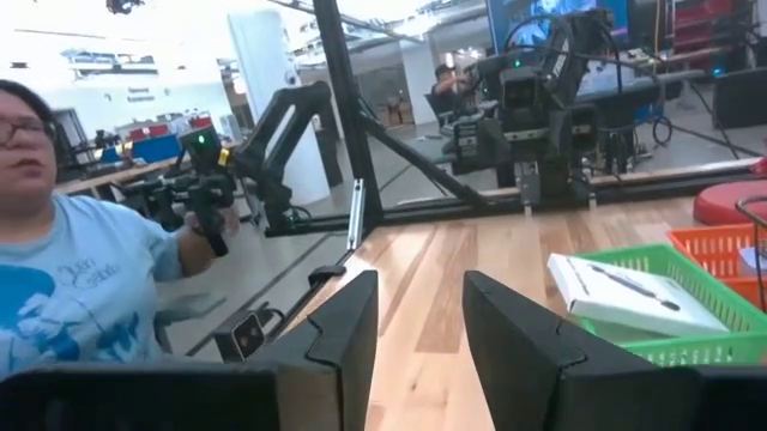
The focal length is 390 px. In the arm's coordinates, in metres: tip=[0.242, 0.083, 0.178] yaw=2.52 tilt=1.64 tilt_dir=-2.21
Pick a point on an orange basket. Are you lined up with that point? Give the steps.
Orange basket: pixel (710, 244)
Where the gripper would land if it went straight down: below the image
Offset right in the image: about 0.311 m
Offset up in the image: about 0.280 m
Image right, in the arm's axes = (cos(yaw), sin(yaw)) = (cos(2.52), sin(2.52)) = (-0.813, 0.582)
Image up, in the arm's axes = (-sin(yaw), cos(yaw)) = (-0.582, -0.813)
Move = offset right * image right + offset up * image up = 0.311 * (-0.813, 0.582) + 0.280 * (-0.582, -0.813) = (-0.416, -0.047) m
Goal = tip + move = (0.242, 0.083) + (-0.416, -0.047) = (-0.174, 0.036) m
Distance to move = sqrt((-0.416)^2 + (-0.047)^2) = 0.419 m
Lined up (within 0.02 m)? 0.419 >= 0.02, so no
